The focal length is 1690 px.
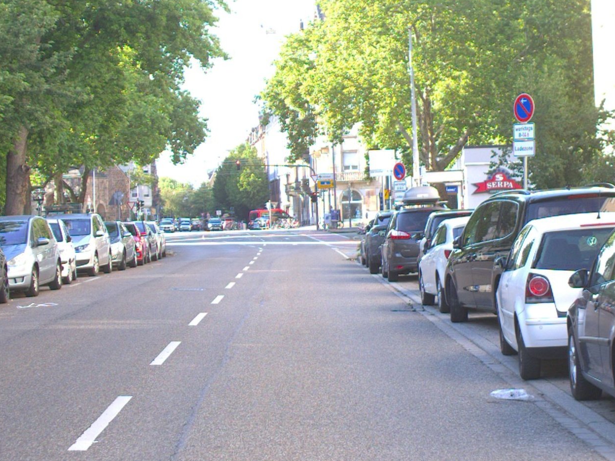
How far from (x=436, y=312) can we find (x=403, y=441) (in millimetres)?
14538

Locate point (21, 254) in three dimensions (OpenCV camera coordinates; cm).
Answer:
(-556, 45, 3282)

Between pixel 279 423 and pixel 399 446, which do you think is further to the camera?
pixel 279 423

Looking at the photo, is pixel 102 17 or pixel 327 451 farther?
pixel 102 17

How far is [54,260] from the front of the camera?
111ft

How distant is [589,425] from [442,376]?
3.70 m

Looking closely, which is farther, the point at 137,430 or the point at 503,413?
the point at 503,413

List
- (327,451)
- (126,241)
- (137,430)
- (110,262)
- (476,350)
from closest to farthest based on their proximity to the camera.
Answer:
(327,451)
(137,430)
(476,350)
(110,262)
(126,241)

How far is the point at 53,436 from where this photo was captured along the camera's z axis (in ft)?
36.5

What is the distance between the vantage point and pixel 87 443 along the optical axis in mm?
10938

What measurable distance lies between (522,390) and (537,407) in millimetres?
933

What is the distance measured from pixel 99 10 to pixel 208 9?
165 inches

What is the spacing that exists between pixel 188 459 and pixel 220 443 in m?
0.83

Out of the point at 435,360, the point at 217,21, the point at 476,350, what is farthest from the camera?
the point at 217,21

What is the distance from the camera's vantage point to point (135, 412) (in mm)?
12519

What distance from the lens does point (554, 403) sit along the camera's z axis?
1334 centimetres

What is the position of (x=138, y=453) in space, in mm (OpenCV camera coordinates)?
(-1043, 1372, 10431)

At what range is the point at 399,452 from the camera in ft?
34.8

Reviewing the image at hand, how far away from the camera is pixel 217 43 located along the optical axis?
5913 centimetres

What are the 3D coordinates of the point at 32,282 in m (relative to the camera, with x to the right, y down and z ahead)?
(-5.31, 1.00, 32.66)

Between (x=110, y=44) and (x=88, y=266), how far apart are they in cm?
2038

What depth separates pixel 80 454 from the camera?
10406mm

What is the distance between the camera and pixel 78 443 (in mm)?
10806
